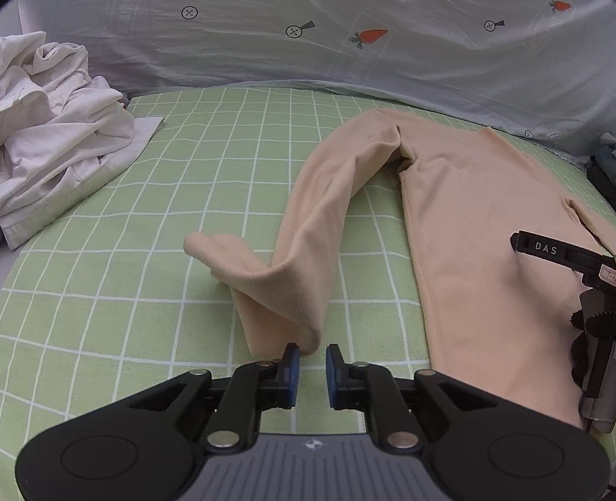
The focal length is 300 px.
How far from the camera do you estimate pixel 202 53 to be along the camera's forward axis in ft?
1.476

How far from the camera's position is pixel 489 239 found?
28.0 cm

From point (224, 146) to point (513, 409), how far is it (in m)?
0.370

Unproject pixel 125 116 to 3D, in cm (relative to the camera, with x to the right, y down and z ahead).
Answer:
(-23.8, -18.2, 32.0)

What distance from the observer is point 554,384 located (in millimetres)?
172

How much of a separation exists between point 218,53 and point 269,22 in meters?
0.107

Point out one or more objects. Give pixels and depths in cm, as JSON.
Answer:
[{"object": "checked sheet", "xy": [159, 210], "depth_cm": 26.3}]

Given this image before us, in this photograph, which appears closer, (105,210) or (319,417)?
(319,417)

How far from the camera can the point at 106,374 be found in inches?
6.18

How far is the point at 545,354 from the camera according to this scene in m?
0.192

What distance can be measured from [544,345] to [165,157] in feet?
1.446

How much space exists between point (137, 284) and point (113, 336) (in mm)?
46

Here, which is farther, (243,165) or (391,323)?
(243,165)

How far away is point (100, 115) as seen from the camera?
26.8cm

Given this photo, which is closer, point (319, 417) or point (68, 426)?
point (68, 426)

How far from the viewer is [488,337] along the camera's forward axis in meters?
0.201

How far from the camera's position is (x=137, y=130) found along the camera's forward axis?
1.171ft

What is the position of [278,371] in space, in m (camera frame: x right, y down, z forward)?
(-0.011, 0.043, 0.102)
